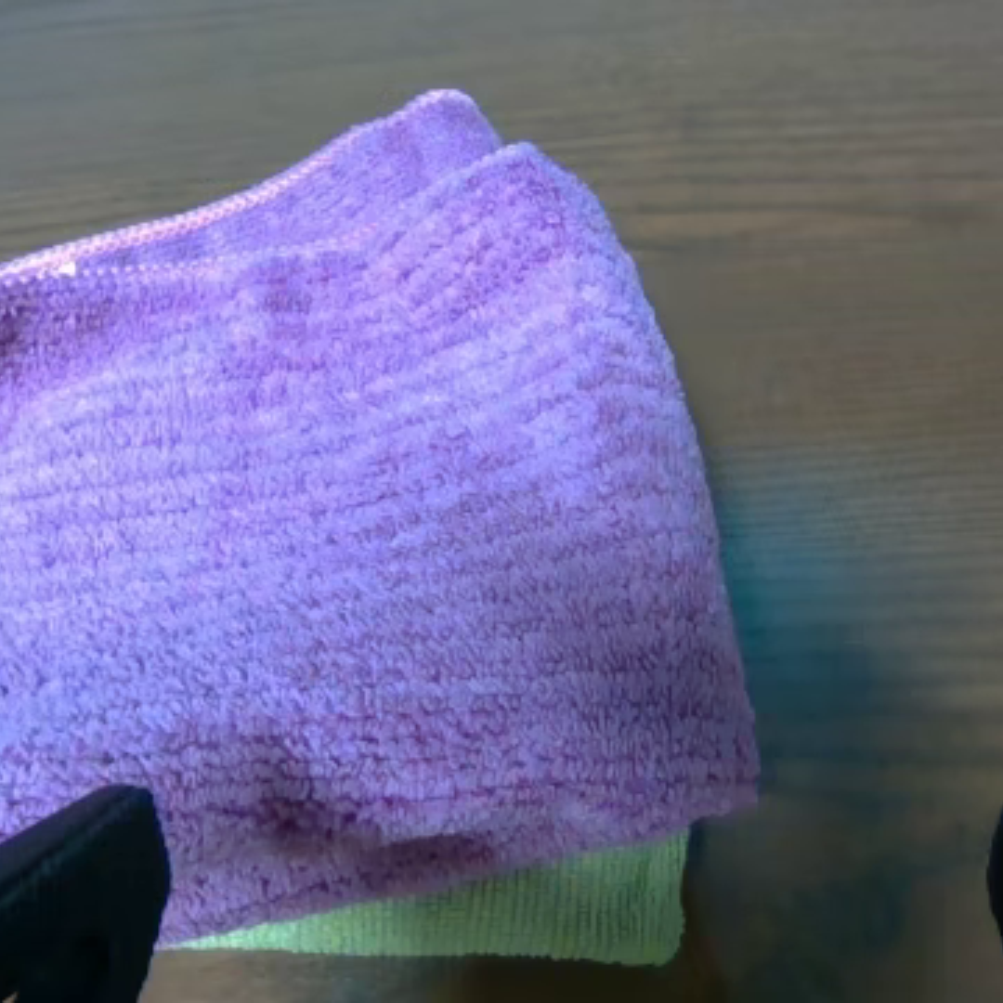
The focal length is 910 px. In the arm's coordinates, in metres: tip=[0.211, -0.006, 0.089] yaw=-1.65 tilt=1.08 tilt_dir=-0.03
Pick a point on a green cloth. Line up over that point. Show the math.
Green cloth: pixel (589, 906)
Where the gripper would land: (589, 950)
Error right in the image ≈ 0.001 m
Error up in the image ≈ 0.006 m
Image right, in the arm's axes = (cos(yaw), sin(yaw)) = (cos(-1.65), sin(-1.65)) = (-0.079, -0.997)
Image up, in the arm's axes = (-sin(yaw), cos(yaw)) = (0.997, -0.079)
Move = error right × image right + error up × image up = 0.001 × (-0.079, -0.997) + 0.006 × (0.997, -0.079) = (0.006, -0.001) m
Goal = tip + move = (0.211, -0.006) + (0.006, -0.001) = (0.217, -0.007) m
Length of the move = √(0.006² + (-0.001)²) = 0.006 m
Lined up already (within 0.02 m)? 0.006 < 0.02, so yes
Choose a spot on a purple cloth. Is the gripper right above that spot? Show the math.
Purple cloth: pixel (291, 575)
Where the gripper would land: (589, 950)
Error right in the image ≈ -0.051 m
Error up in the image ≈ 0.055 m
Image right, in the arm's axes = (cos(yaw), sin(yaw)) = (cos(-1.65), sin(-1.65)) = (-0.079, -0.997)
Image up, in the arm's axes = (-sin(yaw), cos(yaw)) = (0.997, -0.079)
Move = error right × image right + error up × image up = -0.051 × (-0.079, -0.997) + 0.055 × (0.997, -0.079) = (0.059, 0.047) m
Goal = tip + move = (0.211, -0.006) + (0.059, 0.047) = (0.270, 0.041) m
Length of the move = √(0.059² + 0.047²) = 0.075 m
Lined up (within 0.02 m)? 0.075 ≥ 0.02, so no
